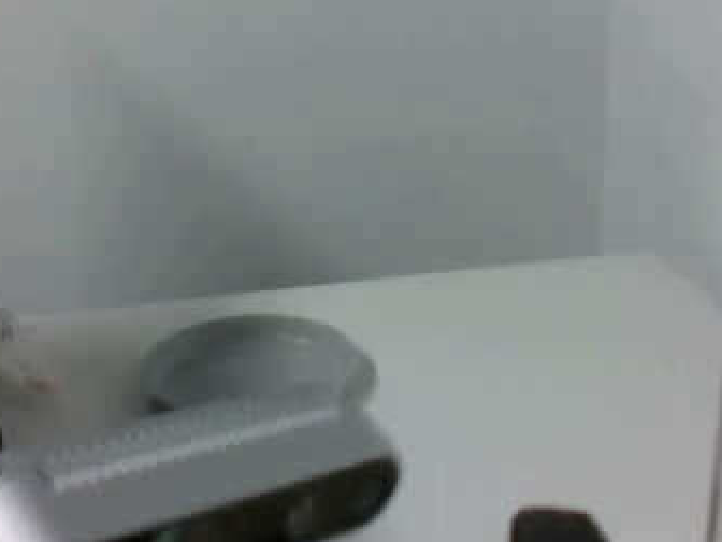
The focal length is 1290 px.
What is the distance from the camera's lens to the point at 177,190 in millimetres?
1292

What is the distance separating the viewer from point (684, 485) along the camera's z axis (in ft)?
2.865

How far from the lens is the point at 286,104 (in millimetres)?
1270

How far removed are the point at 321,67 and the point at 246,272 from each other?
0.230 meters

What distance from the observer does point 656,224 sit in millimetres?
1226

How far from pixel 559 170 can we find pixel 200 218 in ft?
1.212

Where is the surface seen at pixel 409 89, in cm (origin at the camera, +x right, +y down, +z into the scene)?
(4.8, -18.0, 128.0)

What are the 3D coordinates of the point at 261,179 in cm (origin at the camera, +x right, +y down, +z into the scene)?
(-10.0, -9.2, 129.9)

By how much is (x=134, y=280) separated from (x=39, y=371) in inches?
10.36

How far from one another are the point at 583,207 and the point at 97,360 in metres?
0.543

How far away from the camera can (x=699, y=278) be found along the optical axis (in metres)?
1.147

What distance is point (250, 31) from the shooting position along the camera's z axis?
1.235m

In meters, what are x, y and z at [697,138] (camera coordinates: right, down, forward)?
(0.284, -0.113, 1.118)

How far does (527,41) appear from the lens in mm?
1275

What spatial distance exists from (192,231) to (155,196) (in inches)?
2.06

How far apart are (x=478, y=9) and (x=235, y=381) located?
0.457 m

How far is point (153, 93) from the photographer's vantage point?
1.247 metres

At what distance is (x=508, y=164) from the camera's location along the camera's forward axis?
1.328 m
